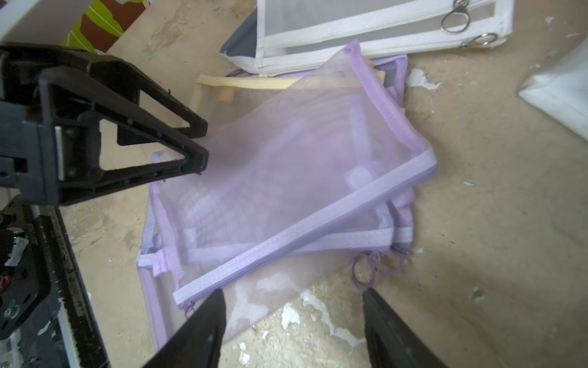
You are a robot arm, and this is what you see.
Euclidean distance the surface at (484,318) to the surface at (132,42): 0.615m
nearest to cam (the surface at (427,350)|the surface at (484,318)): The surface at (427,350)
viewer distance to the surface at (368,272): 0.154m
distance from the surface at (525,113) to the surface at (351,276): 0.177m
